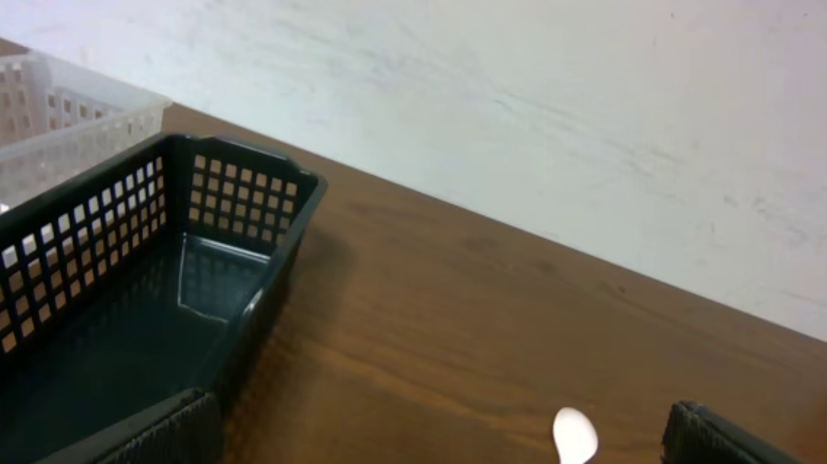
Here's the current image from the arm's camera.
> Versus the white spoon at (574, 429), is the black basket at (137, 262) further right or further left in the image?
left
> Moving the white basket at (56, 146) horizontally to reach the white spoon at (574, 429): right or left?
right
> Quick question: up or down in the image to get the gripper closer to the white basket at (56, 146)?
up
